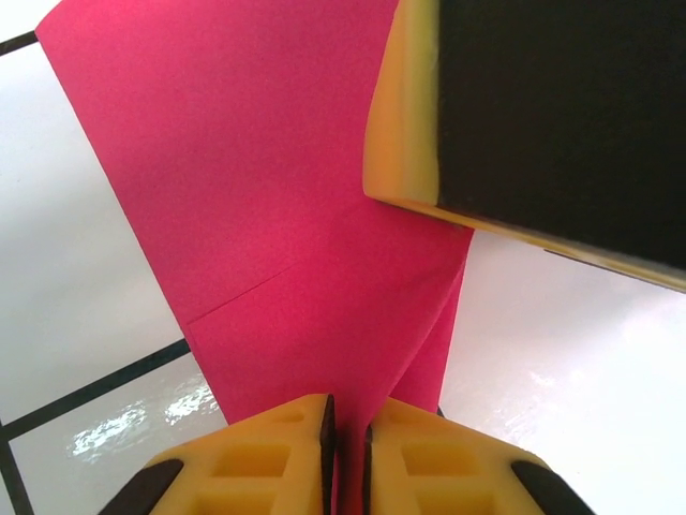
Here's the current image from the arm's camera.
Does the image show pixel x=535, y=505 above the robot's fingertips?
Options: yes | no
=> no
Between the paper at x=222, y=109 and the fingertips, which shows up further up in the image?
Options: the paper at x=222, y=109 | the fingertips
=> the paper at x=222, y=109
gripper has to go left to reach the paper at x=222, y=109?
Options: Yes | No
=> Yes
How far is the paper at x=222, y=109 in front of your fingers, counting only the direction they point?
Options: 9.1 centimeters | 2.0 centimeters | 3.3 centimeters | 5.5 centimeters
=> 5.5 centimeters
